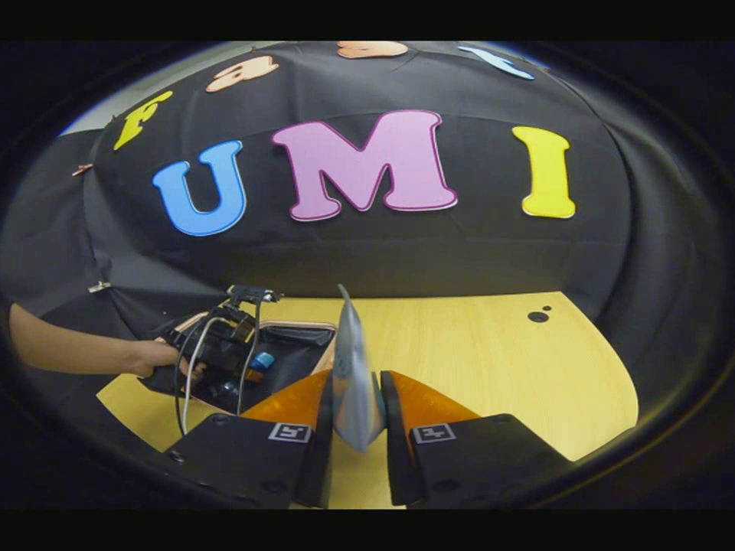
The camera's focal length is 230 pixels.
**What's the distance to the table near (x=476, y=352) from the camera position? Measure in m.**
The table near (x=476, y=352) has a depth from the camera of 0.401 m.

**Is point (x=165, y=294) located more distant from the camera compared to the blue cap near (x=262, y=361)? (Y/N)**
Y

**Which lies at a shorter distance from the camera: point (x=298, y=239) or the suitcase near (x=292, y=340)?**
Point (x=298, y=239) and the suitcase near (x=292, y=340) differ in depth, and the closer of them is the suitcase near (x=292, y=340).

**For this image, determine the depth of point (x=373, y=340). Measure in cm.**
In camera coordinates, point (x=373, y=340) has a depth of 49.1 cm.

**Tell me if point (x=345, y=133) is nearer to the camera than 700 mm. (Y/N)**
Y

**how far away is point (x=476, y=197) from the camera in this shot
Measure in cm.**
Point (x=476, y=197) is at a depth of 43.4 cm.

